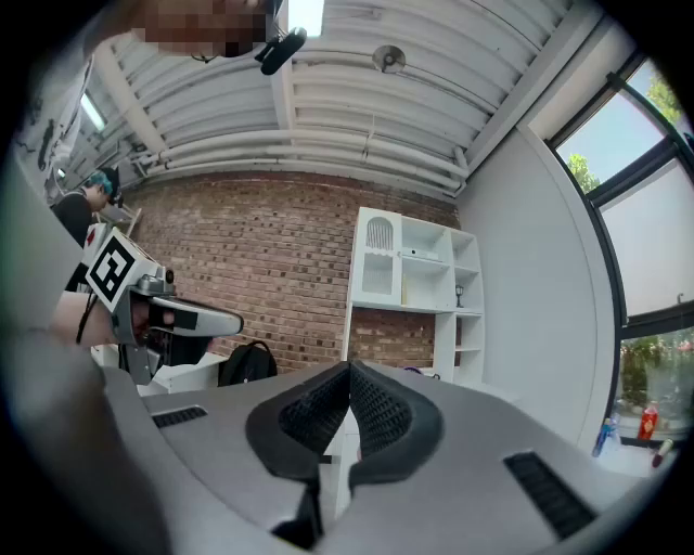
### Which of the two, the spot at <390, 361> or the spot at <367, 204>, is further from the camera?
the spot at <367, 204>

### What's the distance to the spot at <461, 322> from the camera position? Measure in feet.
4.0 feet

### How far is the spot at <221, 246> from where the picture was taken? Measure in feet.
4.3 feet

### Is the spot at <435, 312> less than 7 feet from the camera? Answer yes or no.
yes

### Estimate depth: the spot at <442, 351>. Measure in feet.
3.4 feet

